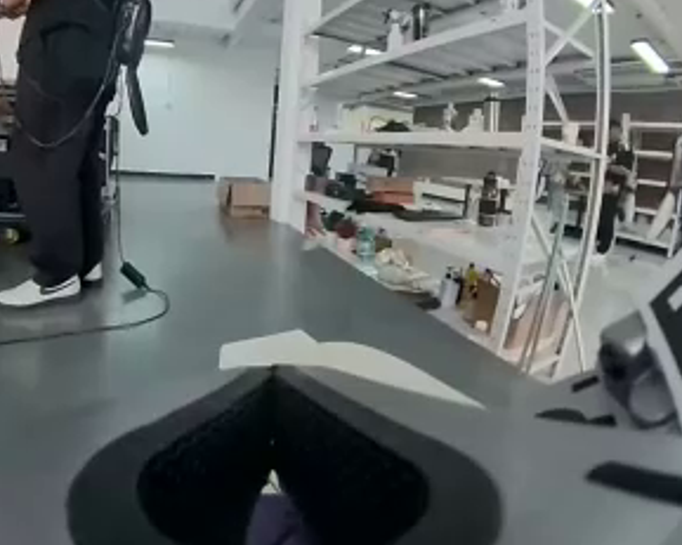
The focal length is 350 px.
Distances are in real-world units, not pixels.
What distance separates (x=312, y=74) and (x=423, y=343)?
2.233 meters

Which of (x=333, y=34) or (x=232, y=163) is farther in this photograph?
(x=232, y=163)

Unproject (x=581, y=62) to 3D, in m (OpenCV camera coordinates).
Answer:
(1.139, -0.869, 1.331)

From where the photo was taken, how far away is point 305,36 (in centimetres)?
237.0

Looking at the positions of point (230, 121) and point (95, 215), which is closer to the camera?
point (95, 215)

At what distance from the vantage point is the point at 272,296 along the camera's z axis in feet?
4.917

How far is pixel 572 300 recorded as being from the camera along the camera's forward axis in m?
1.428

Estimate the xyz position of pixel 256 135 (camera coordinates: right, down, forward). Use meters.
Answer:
(-1.415, -2.321, 5.621)

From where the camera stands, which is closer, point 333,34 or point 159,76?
point 333,34

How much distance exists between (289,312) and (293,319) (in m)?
0.068

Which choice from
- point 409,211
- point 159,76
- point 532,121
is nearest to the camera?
point 532,121

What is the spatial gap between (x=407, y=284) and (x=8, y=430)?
1.875 meters

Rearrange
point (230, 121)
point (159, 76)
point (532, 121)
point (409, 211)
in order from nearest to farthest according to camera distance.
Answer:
1. point (532, 121)
2. point (409, 211)
3. point (159, 76)
4. point (230, 121)

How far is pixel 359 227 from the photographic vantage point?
266.7cm

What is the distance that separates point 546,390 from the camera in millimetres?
1053

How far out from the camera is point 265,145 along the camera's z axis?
575.2 cm

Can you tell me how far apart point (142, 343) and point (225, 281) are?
599mm

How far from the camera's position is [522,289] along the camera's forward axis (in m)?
1.477

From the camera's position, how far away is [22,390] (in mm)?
667

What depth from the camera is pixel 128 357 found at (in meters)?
0.923

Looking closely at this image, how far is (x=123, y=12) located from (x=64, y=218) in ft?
2.445

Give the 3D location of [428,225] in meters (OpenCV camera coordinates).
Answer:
(0.427, -0.220, 1.742)

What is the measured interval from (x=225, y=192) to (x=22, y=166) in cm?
212.0
